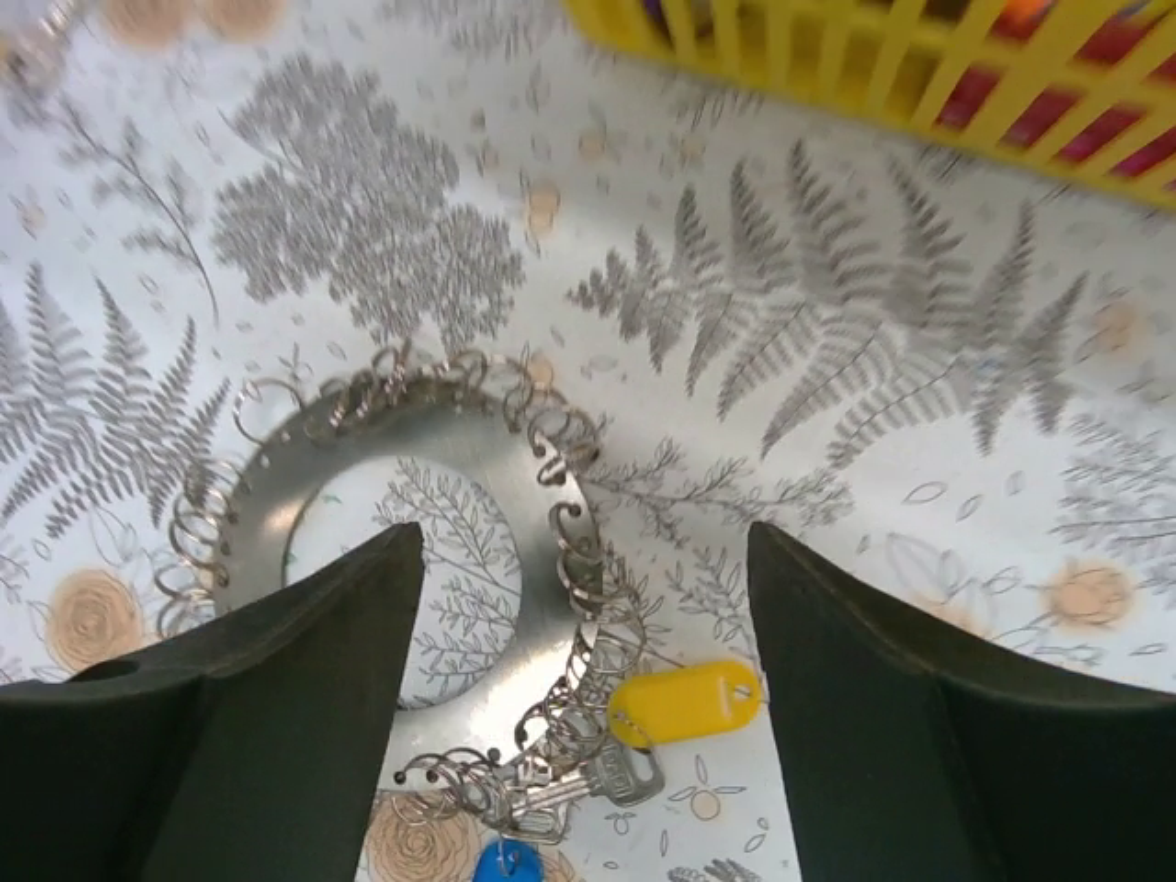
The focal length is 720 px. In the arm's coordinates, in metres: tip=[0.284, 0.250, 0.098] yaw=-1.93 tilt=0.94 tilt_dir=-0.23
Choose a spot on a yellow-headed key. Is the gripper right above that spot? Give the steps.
Yellow-headed key: at (684, 702)
Going straight down, the gripper lands at: (631, 522)
Error right in the image ≈ 0.017 m
Error up in the image ≈ -0.056 m
Image right, in the arm's axes = (cos(yaw), sin(yaw)) = (cos(-1.93), sin(-1.93)) = (-0.352, -0.936)
Image up, in the arm's axes = (-sin(yaw), cos(yaw)) = (0.936, -0.352)
Move = error right × image right + error up × image up = 0.017 × (-0.352, -0.936) + (-0.056) × (0.936, -0.352) = (-0.058, 0.004) m
Goal = tip + move = (0.284, 0.250) + (-0.058, 0.004) = (0.226, 0.254) m
Length of the move = √((-0.058)² + 0.004²) = 0.058 m
Lined up (within 0.02 m)? 0.058 ≥ 0.02, so no
